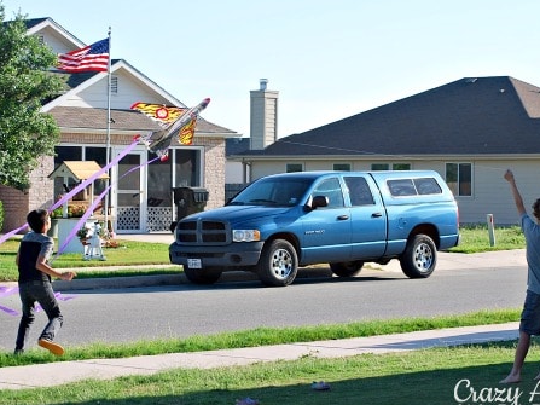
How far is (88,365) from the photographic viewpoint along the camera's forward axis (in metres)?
11.9

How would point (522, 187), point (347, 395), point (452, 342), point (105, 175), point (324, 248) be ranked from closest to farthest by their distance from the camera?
point (347, 395) < point (452, 342) < point (324, 248) < point (105, 175) < point (522, 187)

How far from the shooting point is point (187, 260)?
70.3 feet

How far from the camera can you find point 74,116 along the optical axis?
34.5m

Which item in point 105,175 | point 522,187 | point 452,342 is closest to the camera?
point 452,342

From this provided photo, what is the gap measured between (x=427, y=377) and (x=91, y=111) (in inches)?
1022

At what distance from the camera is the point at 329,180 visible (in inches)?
888

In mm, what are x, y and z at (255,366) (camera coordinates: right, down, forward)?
(-134, 1520, 11677)

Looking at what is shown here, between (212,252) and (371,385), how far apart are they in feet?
36.5

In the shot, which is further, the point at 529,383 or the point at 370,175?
the point at 370,175

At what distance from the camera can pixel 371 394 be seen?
9599 millimetres

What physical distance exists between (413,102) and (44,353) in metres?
39.5

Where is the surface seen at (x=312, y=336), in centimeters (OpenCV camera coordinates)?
(47, 150, 1409)

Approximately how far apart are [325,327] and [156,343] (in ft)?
7.88

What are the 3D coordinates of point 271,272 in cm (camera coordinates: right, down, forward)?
(2, 118, 2120)

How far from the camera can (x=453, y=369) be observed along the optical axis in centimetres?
1098

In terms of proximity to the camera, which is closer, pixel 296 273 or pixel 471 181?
pixel 296 273

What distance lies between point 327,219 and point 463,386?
12418 millimetres

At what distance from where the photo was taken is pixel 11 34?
28.0m

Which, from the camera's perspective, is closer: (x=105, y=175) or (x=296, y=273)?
(x=296, y=273)

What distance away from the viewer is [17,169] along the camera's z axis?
27784 millimetres

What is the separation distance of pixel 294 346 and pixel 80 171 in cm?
1473

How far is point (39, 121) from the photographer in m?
27.8
